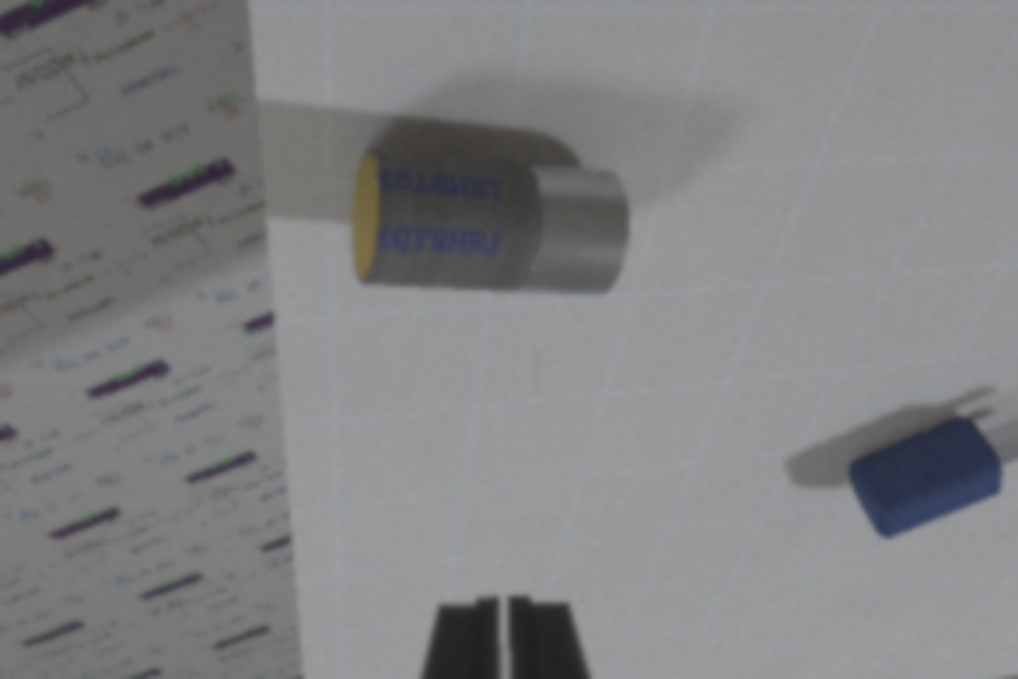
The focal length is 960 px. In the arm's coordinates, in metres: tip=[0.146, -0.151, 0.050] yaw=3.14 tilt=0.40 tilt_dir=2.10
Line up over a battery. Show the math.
Battery: pixel (488, 225)
Spot straight below the gripper: (358, 66)
Offset right in the picture ≈ 0.018 m
Offset up in the picture ≈ -0.022 m
Picture right, in the arm's axes = (cos(yaw), sin(yaw)) = (cos(3.14), sin(3.14)) = (-1.000, 0.002)
Picture up, in the arm's axes = (-sin(yaw), cos(yaw)) = (-0.002, -1.000)
Move = offset right × picture right + offset up × picture up = 0.018 × (-1.000, 0.002) + (-0.022) × (-0.002, -1.000) = (-0.018, 0.022) m
Goal = tip + move = (0.146, -0.151) + (-0.018, 0.022) = (0.128, -0.129) m
Length of the move = √((-0.018)² + 0.022²) = 0.028 m
Lined up to begin with (within 0.02 m)? 0.028 ≥ 0.02, so no
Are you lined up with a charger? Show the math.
Charger: pixel (939, 470)
Spot straight below the gripper: (358, 66)
Offset right in the picture ≈ 0.159 m
Offset up in the picture ≈ -0.151 m
Picture right, in the arm's axes = (cos(yaw), sin(yaw)) = (cos(3.14), sin(3.14)) = (-1.000, 0.002)
Picture up, in the arm's axes = (-sin(yaw), cos(yaw)) = (-0.002, -1.000)
Move = offset right × picture right + offset up × picture up = 0.159 × (-1.000, 0.002) + (-0.151) × (-0.002, -1.000) = (-0.159, 0.151) m
Goal = tip + move = (0.146, -0.151) + (-0.159, 0.151) = (-0.013, 0.000) m
Length of the move = √((-0.159)² + 0.151²) = 0.219 m
Lined up (within 0.02 m)? 0.219 ≥ 0.02, so no
